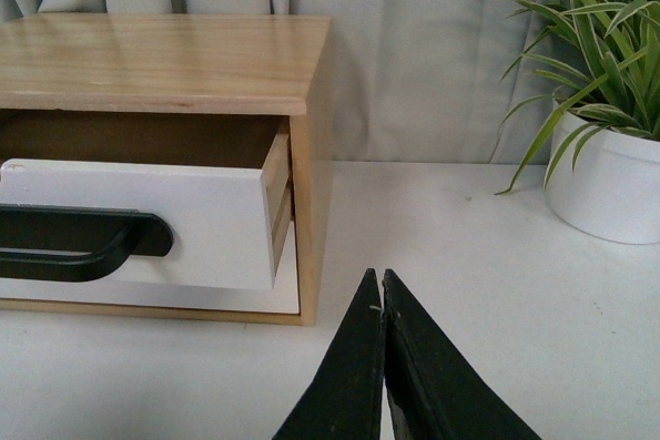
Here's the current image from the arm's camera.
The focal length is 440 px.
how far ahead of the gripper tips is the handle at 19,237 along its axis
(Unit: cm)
About 11.7 cm, forward only.
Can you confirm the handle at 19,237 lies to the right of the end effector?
nope
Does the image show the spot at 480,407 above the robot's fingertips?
Nope.
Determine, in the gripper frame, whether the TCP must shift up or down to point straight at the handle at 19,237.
Move down.
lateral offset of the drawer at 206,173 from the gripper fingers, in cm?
Roughly 7.1 cm left.
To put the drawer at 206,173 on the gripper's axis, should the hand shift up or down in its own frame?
It's down in the gripper's frame.
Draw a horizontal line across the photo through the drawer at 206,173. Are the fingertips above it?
Nope.
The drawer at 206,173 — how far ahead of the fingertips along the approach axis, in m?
Looks like 0.116 m.
